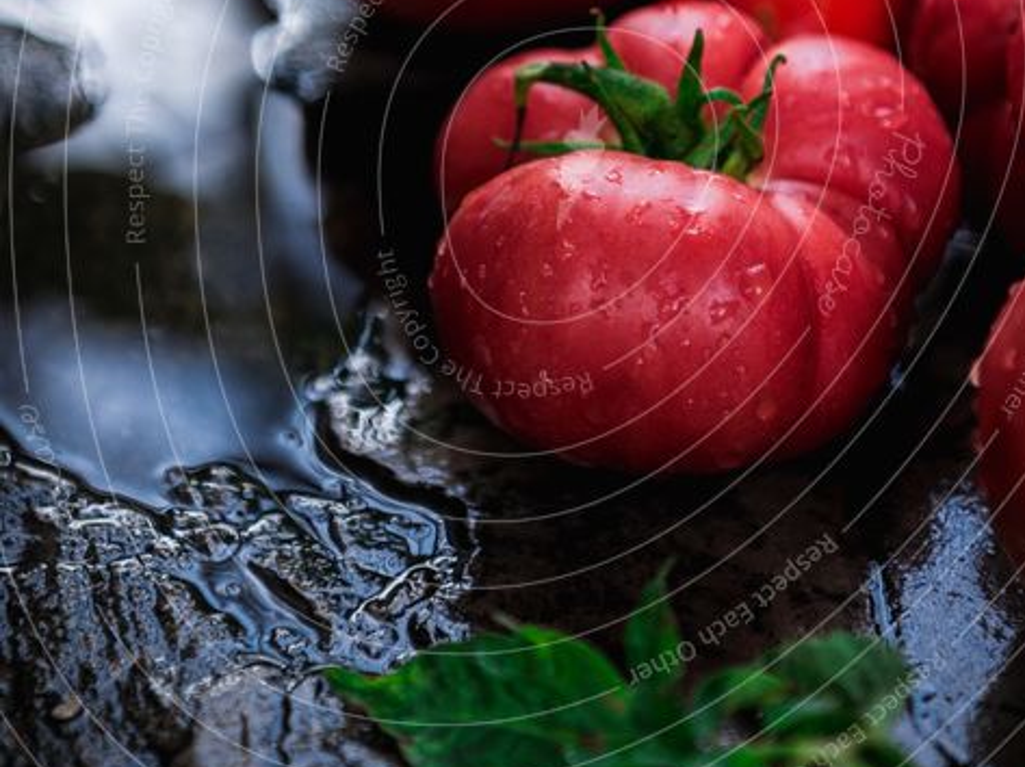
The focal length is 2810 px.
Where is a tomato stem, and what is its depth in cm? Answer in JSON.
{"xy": [655, 111], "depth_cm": 49.8}
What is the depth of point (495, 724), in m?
0.442
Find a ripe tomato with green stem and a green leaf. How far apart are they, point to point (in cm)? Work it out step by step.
Ripe tomato with green stem: pixel (688, 243), depth ~ 48.2 cm
Green leaf: pixel (505, 722), depth ~ 44.1 cm
Difference across the image ~ 8.1 cm
Depth difference = 48.2 - 44.1 = 4.1 cm
Distance = sqrt(difference across the image**2 + depth difference**2) = sqrt(8.1**2 + 4.1**2) = 9.1 cm
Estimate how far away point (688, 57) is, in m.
0.519
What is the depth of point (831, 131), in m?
0.514
